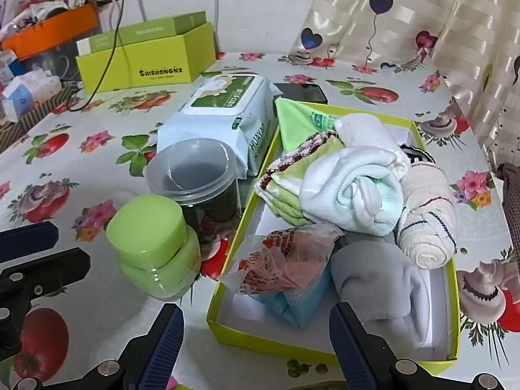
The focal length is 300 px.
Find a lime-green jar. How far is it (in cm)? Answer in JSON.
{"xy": [149, 233], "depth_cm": 17.1}
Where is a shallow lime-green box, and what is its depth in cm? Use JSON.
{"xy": [181, 58], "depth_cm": 45.2}
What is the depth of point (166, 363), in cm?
9.3
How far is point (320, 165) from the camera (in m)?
0.198
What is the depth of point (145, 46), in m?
0.438
